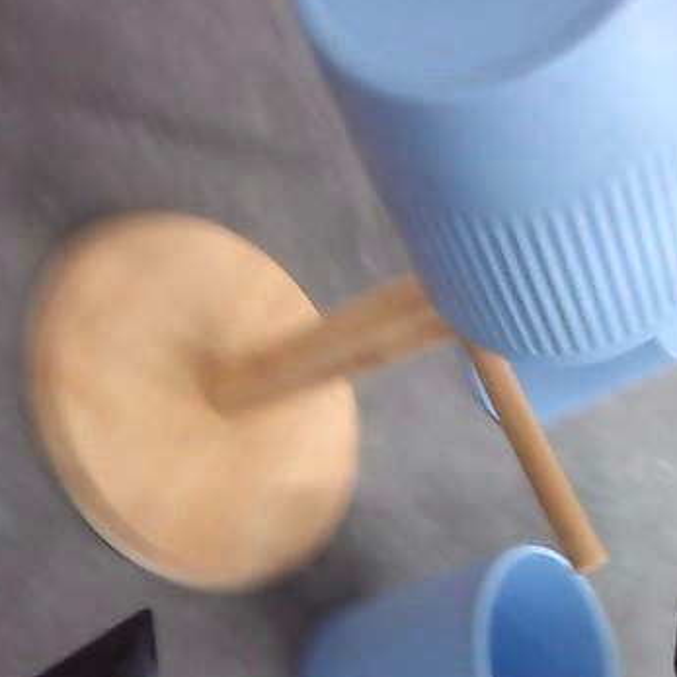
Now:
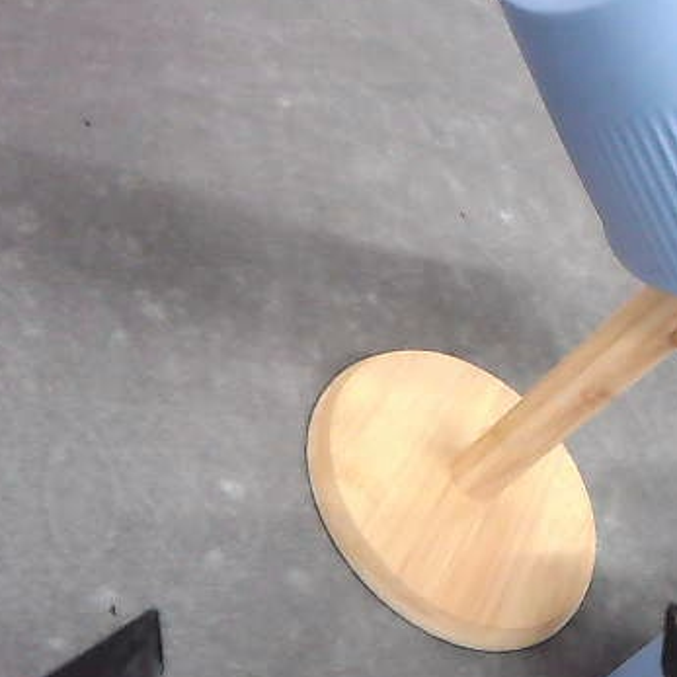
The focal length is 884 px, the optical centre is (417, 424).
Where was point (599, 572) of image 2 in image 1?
[350, 489]
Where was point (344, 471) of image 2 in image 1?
[69, 379]
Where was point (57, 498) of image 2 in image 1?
out of view
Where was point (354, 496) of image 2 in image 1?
[77, 412]
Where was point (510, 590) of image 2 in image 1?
[247, 522]
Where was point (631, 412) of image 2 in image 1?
hidden
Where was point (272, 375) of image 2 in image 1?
out of view
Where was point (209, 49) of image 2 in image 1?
out of view
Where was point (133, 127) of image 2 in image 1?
out of view
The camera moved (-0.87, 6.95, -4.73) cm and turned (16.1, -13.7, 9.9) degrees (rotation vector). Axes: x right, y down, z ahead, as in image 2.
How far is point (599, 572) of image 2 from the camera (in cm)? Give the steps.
Same point in image 1: (350, 489)
Lens distortion: small
Corrected for the turn = (350, 489) rotated by (-16.1, 13.7, -9.9) degrees = (602, 746)
Parallax in y = 746 - 572 = 174 px
Pixels from centre = 746 - 424 = 322 px
Depth = (focal length * move down - pixels from centre * move ahead) / parallax = (884 * 6.95 - 322 * (-4.73)) / 174 = (6143.8 - (-1523.06)) / 174 = 7666.86 / 174 = 44.1 cm
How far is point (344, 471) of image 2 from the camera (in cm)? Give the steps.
Same point in image 1: (69, 379)
Lens distortion: small
Corrected for the turn = (69, 379) rotated by (-16.1, 13.7, -9.9) degrees = (308, 668)
Parallax in y = 668 - 471 = 197 px
Pixels from centre = 668 - 424 = 244 px
Depth = (focal length * move down - pixels from centre * move ahead) / parallax = (884 * 6.95 - 244 * (-4.73)) / 197 = (6143.8 - (-1154.12)) / 197 = 7297.92 / 197 = 37.0 cm
